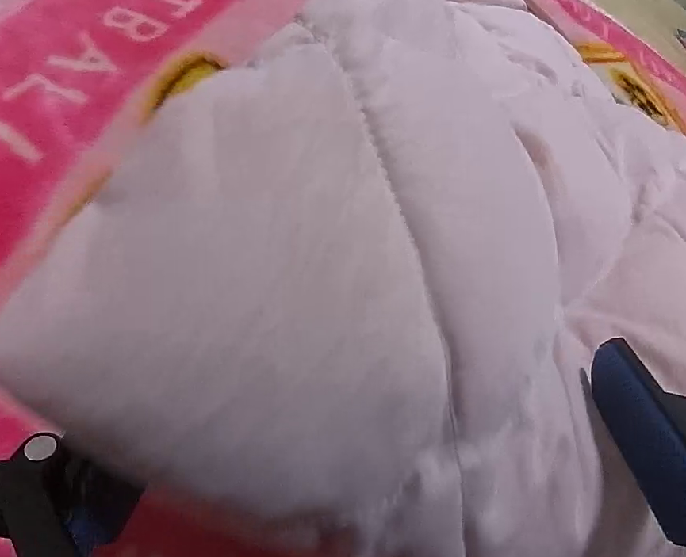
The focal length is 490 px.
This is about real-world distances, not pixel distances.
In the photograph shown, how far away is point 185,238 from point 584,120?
16.8cm

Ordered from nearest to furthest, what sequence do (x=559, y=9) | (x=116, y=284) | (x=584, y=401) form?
(x=116, y=284), (x=584, y=401), (x=559, y=9)

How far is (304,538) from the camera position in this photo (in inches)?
3.11

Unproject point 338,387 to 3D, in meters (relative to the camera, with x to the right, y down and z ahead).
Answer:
(-0.001, 0.016, 0.068)

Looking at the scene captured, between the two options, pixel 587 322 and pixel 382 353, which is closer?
pixel 382 353

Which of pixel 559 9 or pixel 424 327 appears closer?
pixel 424 327

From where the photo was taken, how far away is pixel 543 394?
0.095m

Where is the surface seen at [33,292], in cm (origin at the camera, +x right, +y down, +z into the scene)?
(-4.8, 0.4, 6.5)

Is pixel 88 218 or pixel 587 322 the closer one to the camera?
pixel 88 218

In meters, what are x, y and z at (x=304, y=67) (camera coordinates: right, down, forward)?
(-0.008, -0.039, 0.086)

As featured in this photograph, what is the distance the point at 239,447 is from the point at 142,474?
0.019 metres

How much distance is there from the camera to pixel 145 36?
246 millimetres

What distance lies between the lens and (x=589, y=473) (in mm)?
89

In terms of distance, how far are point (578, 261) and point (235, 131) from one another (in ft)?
0.338

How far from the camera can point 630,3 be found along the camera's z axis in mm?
873

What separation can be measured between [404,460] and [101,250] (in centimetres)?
5.6

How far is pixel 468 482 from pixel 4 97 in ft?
0.842

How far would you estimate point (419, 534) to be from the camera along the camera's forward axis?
7.7 centimetres

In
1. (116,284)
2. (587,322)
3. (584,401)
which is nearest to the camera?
(116,284)

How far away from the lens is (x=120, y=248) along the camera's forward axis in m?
0.069

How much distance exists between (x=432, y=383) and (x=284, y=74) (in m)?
0.060

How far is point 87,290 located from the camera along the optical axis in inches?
2.60

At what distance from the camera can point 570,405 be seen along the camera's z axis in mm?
97
